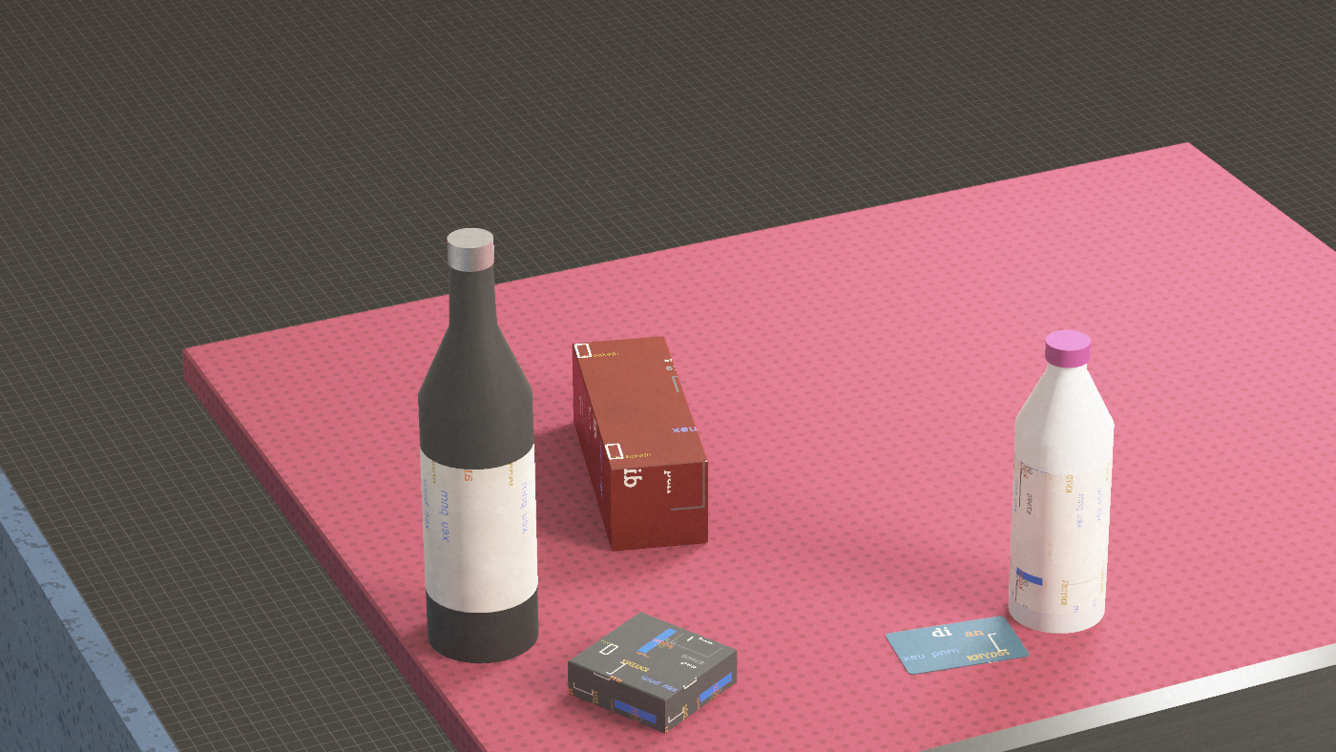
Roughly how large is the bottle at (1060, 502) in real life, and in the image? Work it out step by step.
Physical size: about 21.5 cm
Opposite edges: (1055, 633), (1068, 331)
Apparent size = sqrt((1068 - 1055)^2 + (633 - 331)^2) = 302 px
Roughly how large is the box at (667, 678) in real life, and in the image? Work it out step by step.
Physical size: about 9.1 cm
Opposite edges: (589, 647), (715, 697)
Apparent size = sqrt((715 - 589)^2 + (697 - 647)^2) = 136 px
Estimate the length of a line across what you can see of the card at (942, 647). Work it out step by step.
Physical size: about 8.5 cm
Opposite edges: (897, 654), (1017, 636)
Apparent size = sqrt((1017 - 897)^2 + (654 - 636)^2) = 121 px
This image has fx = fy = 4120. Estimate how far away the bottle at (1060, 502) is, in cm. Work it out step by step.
Distance = focal length * physical size / apparent size = 4120 * 21.5 / 302 = 293.3 cm
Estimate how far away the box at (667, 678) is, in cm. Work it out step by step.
Distance = focal length * physical size / apparent size = 4120 * 9.1 / 136 = 275.7 cm
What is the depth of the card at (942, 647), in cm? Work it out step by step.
Distance = focal length * physical size / apparent size = 4120 * 8.5 / 121 = 289.4 cm
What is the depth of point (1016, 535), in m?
2.796
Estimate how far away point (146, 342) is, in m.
5.122
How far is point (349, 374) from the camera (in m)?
3.148
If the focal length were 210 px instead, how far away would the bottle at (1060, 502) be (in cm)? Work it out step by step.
Distance = focal length * physical size / apparent size = 210 * 21.5 / 302 = 15.0 cm
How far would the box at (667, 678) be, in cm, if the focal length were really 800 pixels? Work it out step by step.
Distance = focal length * physical size / apparent size = 800 * 9.1 / 136 = 53.5 cm
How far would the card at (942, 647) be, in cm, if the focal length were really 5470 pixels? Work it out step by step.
Distance = focal length * physical size / apparent size = 5470 * 8.5 / 121 = 384.3 cm
